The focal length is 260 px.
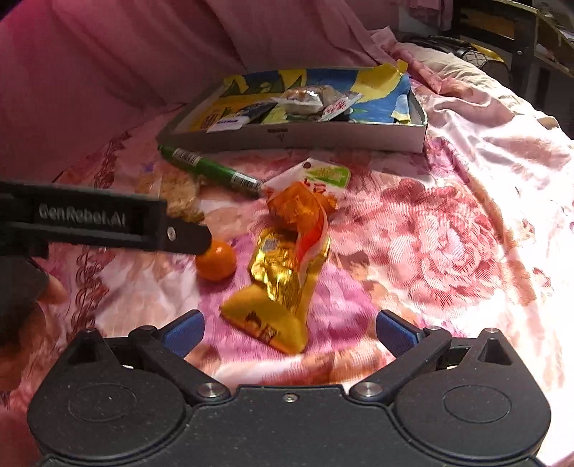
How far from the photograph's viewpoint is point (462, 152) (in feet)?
0.900

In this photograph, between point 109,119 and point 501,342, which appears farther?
point 109,119

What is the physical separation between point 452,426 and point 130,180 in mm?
384

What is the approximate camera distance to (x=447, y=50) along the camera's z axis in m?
0.424

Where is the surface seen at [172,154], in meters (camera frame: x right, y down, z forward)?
(-0.131, -0.105, 0.268)

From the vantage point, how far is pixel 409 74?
41.4 cm

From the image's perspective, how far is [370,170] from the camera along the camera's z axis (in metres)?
0.268

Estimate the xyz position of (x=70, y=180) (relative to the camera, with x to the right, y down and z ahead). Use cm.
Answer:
(-38.0, -11.6, 33.9)

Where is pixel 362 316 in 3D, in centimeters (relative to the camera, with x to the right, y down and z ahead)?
(4.9, 4.7, 17.4)

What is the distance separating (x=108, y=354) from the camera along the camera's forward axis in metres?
0.064

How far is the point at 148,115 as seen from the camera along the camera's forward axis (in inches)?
17.95

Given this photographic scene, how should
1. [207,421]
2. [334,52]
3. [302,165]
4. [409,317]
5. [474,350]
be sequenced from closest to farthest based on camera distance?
[207,421], [474,350], [409,317], [302,165], [334,52]

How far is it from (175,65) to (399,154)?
500 mm

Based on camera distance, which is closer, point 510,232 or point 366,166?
point 510,232

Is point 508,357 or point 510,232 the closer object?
point 508,357

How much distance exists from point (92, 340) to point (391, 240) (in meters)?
0.213

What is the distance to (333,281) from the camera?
0.199 meters

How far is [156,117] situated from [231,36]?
0.250m

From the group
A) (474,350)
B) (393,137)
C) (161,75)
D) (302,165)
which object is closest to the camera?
(474,350)

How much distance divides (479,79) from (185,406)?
0.561 m

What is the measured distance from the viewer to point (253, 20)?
0.440m

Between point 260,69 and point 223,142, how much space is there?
1.248ft

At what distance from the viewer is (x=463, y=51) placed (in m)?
0.399
